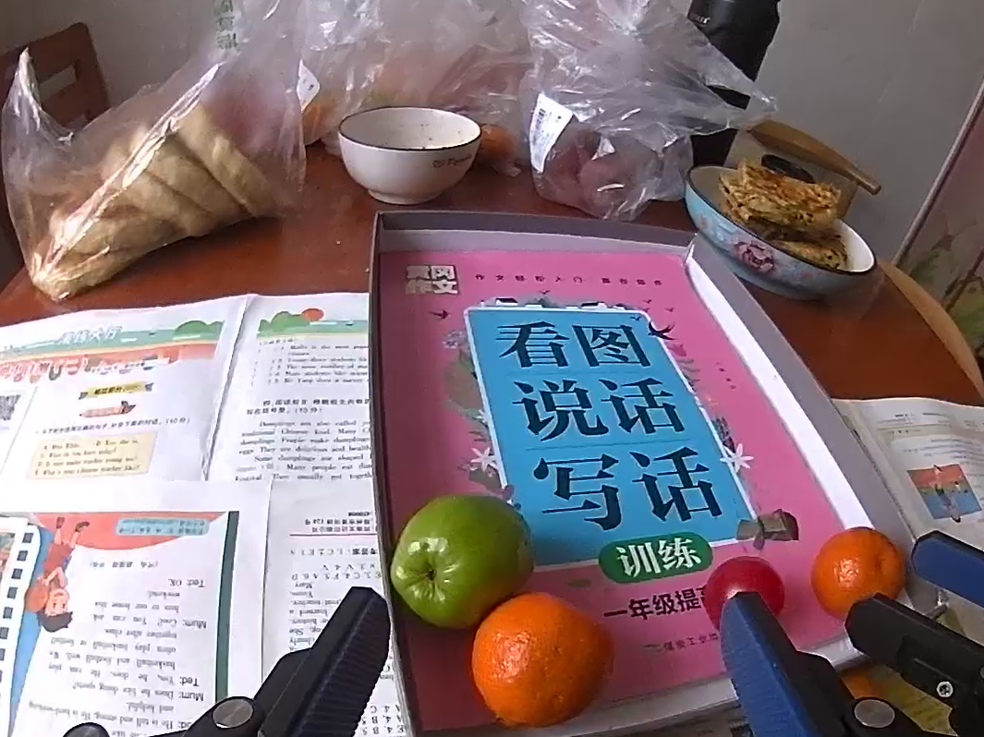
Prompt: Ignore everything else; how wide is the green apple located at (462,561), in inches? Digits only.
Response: 1.8

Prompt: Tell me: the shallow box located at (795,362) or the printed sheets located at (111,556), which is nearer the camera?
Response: printed sheets

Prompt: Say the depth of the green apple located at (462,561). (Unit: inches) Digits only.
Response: 6.4

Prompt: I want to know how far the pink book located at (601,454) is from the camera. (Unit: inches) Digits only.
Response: 10.3

